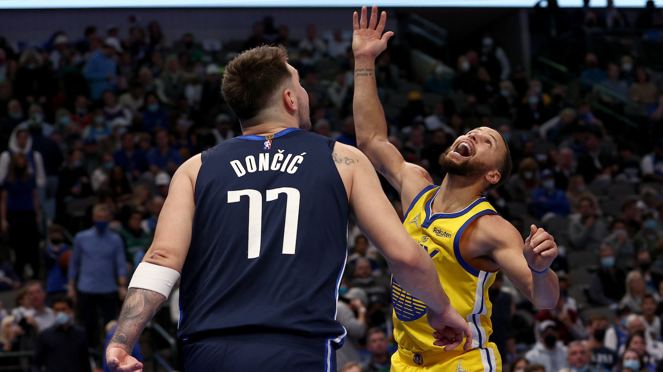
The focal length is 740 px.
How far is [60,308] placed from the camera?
9570 mm

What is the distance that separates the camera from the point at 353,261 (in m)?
11.5

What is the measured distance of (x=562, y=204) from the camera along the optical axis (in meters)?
14.6

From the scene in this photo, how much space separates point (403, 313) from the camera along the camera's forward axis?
418 centimetres

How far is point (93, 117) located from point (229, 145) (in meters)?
12.5

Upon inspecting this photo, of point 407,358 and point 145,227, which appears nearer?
point 407,358

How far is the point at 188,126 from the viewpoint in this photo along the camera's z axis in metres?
15.1

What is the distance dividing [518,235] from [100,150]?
36.7 feet

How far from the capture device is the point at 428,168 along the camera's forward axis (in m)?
15.0

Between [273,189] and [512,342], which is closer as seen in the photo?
[273,189]

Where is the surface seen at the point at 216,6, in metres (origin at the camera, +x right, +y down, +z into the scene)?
(-3.41, -5.34, 22.14)

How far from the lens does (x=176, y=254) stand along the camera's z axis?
282 cm

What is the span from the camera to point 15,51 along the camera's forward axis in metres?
18.2

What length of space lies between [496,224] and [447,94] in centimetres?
1617

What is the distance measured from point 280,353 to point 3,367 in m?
8.29

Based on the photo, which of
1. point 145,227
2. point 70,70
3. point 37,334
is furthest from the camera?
point 70,70

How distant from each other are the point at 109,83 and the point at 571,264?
10.5 metres

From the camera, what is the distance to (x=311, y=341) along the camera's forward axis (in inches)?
109

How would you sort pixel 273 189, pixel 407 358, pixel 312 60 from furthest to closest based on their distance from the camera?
1. pixel 312 60
2. pixel 407 358
3. pixel 273 189

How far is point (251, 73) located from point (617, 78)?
719 inches

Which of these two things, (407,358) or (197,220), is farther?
(407,358)

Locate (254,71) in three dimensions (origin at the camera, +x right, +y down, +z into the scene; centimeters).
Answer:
(-32, -47, 305)

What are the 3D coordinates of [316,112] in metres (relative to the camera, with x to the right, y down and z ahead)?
(-0.33, -1.59, 16.16)
